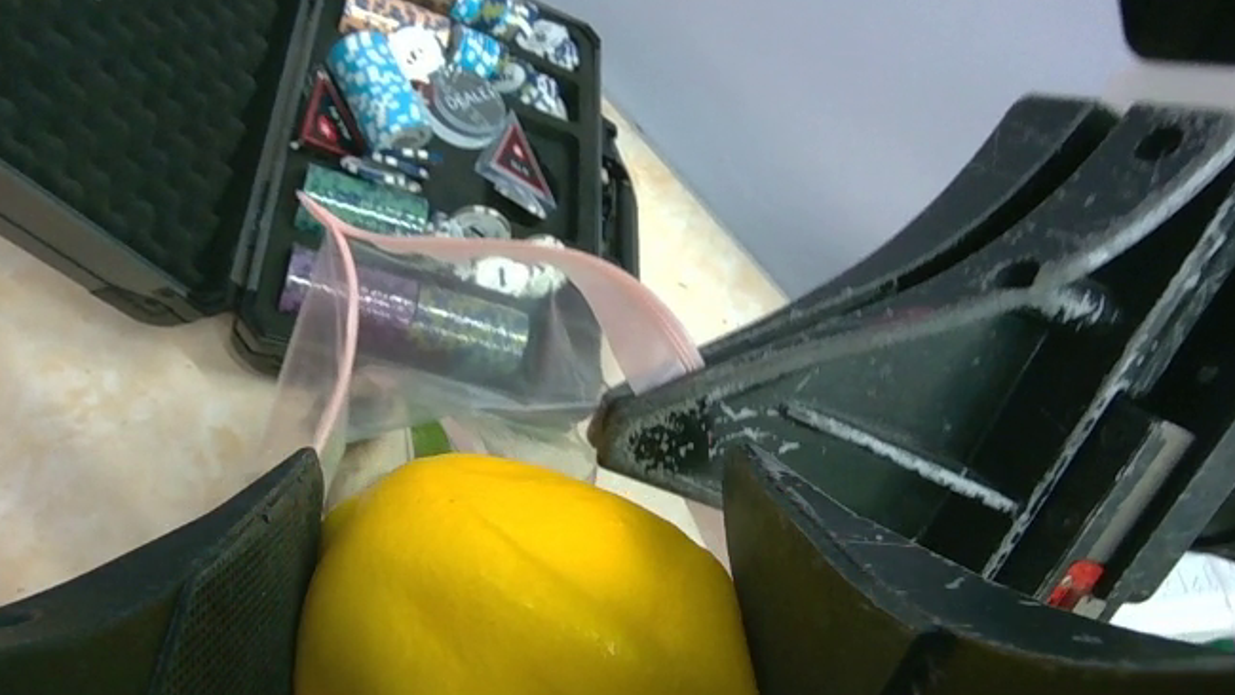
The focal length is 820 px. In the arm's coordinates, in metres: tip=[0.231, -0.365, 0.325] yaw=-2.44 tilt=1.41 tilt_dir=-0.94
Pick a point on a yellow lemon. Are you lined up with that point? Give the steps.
Yellow lemon: pixel (527, 671)
Where the gripper would land if lowered straight down: (250, 691)
Gap right in the image: about -0.011 m, ignoring height (the point only appears right of the landing spot because of the viewpoint)
Gap up in the image: about -0.039 m, ignoring height (the point only appears above the landing spot because of the viewpoint)
Image right, in the arm's axes = (cos(yaw), sin(yaw)) = (cos(-2.44), sin(-2.44)) = (-0.764, -0.645)
Image up, in the arm's axes = (-sin(yaw), cos(yaw)) = (0.645, -0.764)
Move = gap right * image right + gap up * image up = -0.011 * (-0.764, -0.645) + (-0.039) * (0.645, -0.764) = (-0.017, 0.037) m
Goal = tip + move = (0.231, -0.365) + (-0.017, 0.037) = (0.214, -0.328) m
Distance to move = sqrt((-0.017)^2 + 0.037^2) = 0.041 m
Lined up (within 0.02 m)? 0.041 >= 0.02, so no
